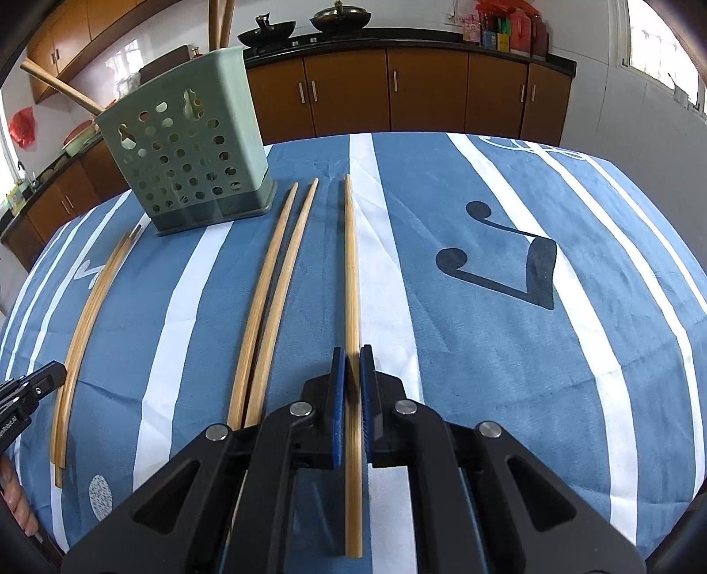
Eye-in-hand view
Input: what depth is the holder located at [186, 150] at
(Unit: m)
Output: 0.164
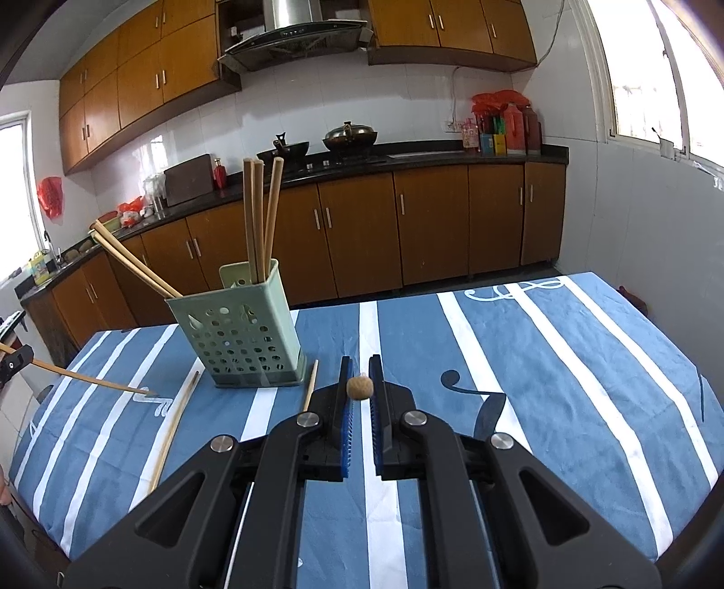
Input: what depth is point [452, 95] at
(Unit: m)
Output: 1.571
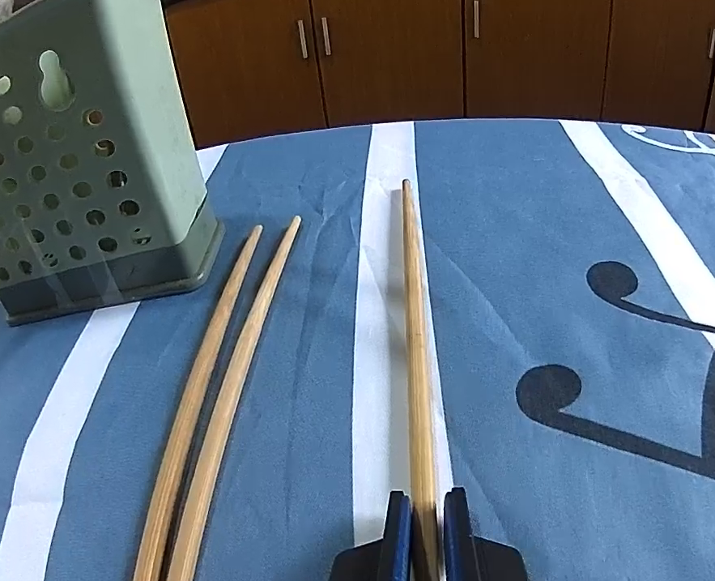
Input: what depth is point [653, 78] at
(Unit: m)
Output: 1.226
